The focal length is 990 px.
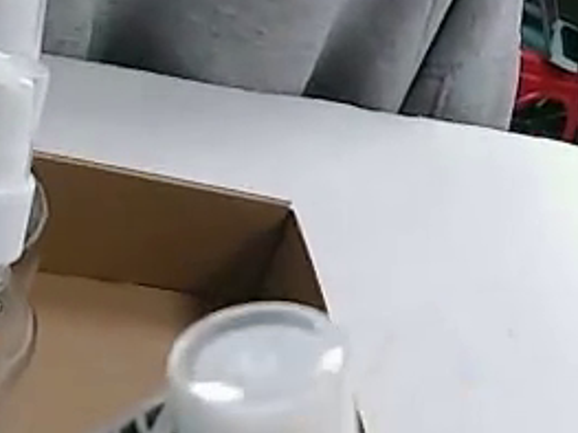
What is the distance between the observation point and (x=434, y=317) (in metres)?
0.447

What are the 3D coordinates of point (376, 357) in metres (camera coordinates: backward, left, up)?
(-0.411, -0.036, -0.058)

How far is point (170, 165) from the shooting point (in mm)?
479

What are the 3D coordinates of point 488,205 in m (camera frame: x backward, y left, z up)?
(-0.549, -0.111, 0.006)

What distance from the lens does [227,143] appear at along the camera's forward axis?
513mm

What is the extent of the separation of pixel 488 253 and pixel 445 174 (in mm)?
70

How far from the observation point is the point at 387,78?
1.920 ft

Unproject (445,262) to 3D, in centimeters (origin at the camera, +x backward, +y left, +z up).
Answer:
(-48.6, -7.7, -2.3)

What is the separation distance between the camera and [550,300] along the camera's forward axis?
0.490 metres

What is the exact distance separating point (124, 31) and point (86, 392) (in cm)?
25.3

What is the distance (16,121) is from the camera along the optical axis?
0.668 feet

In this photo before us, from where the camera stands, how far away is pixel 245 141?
20.52 inches

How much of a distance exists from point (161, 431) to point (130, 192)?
0.853 feet

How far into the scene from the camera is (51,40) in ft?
1.700

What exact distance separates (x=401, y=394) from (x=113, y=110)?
212 millimetres

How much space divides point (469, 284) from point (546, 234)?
89 millimetres

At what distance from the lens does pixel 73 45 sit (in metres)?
0.527
